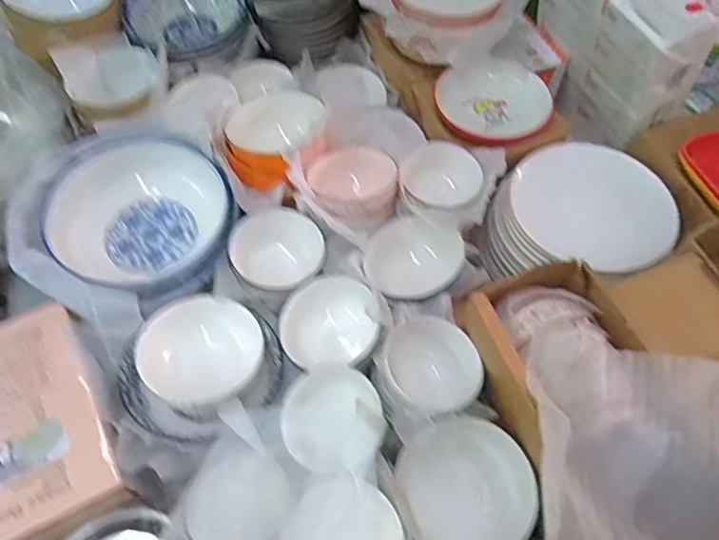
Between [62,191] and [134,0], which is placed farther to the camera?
[134,0]

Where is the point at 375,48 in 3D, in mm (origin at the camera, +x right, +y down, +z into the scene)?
(28, -390, 959)

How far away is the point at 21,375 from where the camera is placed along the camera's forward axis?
622 millimetres

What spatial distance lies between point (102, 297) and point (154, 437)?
0.601 feet

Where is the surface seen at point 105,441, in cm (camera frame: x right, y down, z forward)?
(-27.5, 18.6, 58.8)

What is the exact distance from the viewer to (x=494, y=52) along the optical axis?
2.802 feet

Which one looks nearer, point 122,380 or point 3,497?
point 3,497

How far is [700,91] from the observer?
930 millimetres

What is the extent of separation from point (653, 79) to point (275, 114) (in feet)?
1.806

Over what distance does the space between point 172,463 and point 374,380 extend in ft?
0.795

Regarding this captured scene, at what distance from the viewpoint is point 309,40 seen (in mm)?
942

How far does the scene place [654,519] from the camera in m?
0.453

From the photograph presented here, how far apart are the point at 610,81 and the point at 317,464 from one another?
721mm

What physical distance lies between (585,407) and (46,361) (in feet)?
1.935

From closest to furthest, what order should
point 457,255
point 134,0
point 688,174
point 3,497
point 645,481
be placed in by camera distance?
point 645,481, point 3,497, point 457,255, point 688,174, point 134,0

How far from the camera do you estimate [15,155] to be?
860 mm

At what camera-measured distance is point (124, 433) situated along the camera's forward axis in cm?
59.4

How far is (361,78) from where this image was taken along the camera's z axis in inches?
39.87

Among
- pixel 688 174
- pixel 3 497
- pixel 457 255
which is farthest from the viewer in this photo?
pixel 688 174

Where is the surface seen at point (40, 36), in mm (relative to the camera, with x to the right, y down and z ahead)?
(-478, -350, 814)

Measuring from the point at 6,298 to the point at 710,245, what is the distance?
38.66 inches

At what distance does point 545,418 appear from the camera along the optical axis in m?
0.494

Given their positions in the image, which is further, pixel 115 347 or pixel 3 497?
pixel 115 347
